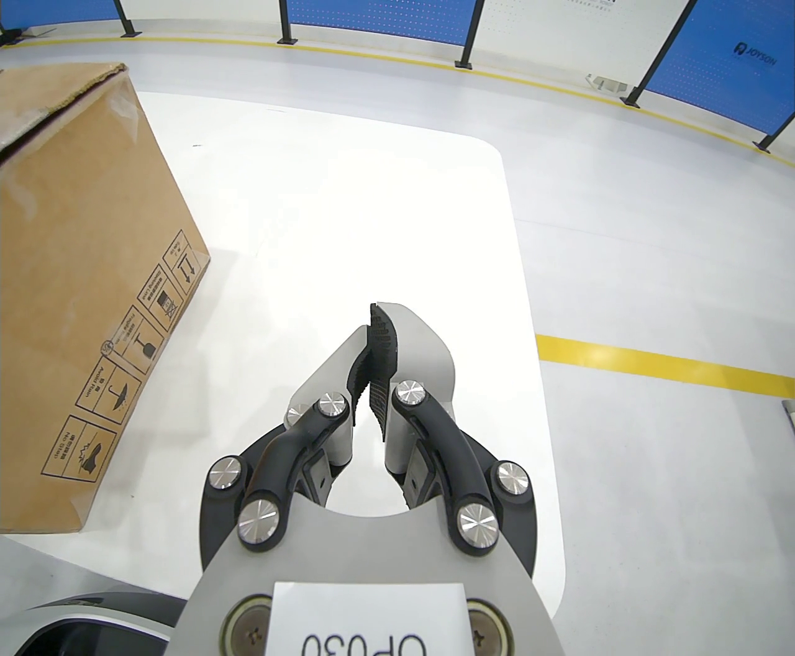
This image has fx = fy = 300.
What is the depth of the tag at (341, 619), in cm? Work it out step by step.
Actual span: about 3.2 cm
Edges: (270, 619), (468, 619)
Span in the image = 468 - 270 = 198 px
Distance = focal length * actual span / span in the image = 300 * 3.2 / 198 = 4.8 cm
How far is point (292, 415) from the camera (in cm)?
8.6
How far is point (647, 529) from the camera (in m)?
0.71
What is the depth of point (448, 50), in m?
2.15
